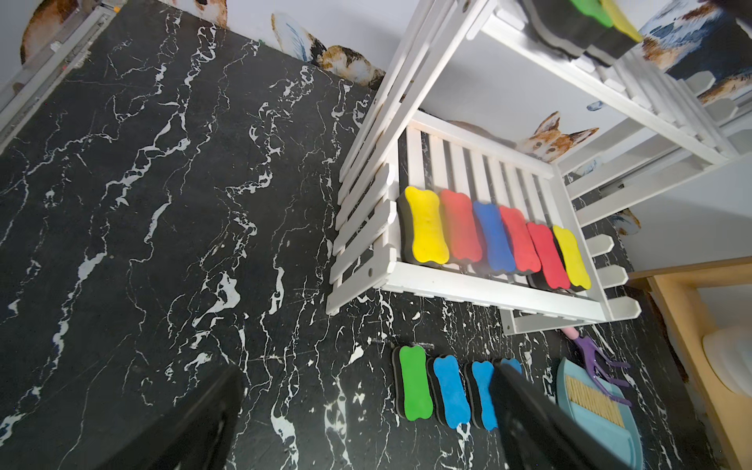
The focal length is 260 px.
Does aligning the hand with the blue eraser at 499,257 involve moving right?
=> Yes
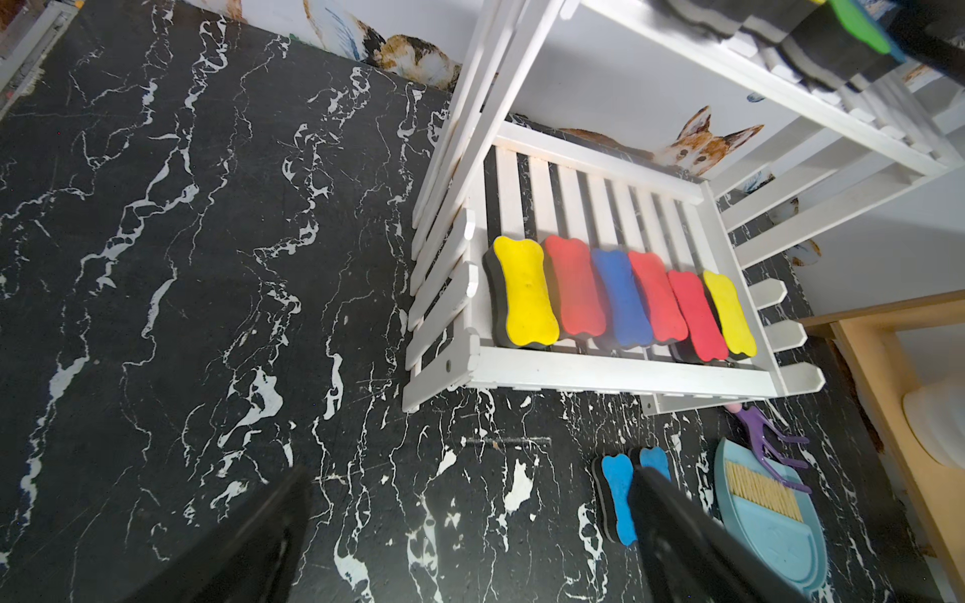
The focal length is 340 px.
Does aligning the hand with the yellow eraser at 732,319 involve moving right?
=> Yes
